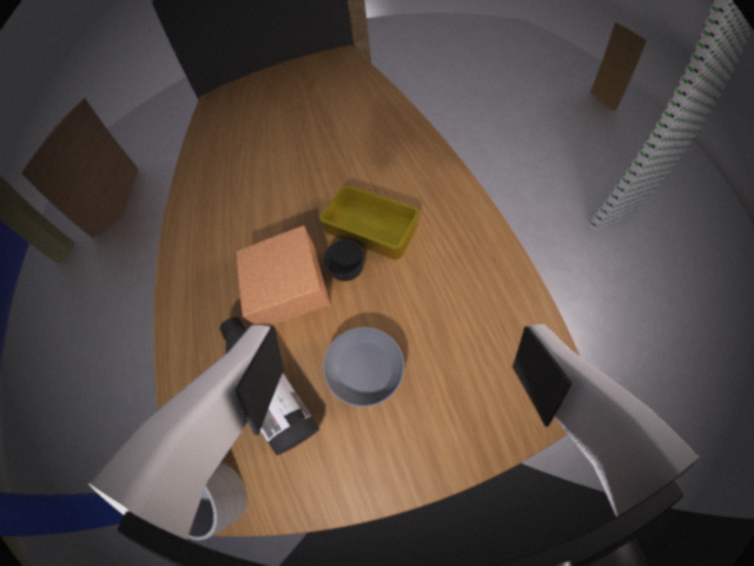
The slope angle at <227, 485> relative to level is 87 deg.
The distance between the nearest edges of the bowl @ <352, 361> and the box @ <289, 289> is 0.047 metres.
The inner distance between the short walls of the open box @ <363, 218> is 0.111 metres.
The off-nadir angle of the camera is 25 deg.
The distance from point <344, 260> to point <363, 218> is 0.068 metres.
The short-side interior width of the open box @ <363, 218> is 0.062 metres.
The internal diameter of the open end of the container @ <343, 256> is 0.048 metres.
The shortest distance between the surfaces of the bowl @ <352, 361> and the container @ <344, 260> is 0.067 metres.
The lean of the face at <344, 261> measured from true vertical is 90 deg.
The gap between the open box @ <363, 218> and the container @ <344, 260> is 0.008 metres.
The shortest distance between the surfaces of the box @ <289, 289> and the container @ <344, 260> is 0.009 metres.
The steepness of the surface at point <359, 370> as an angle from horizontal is 0 deg.
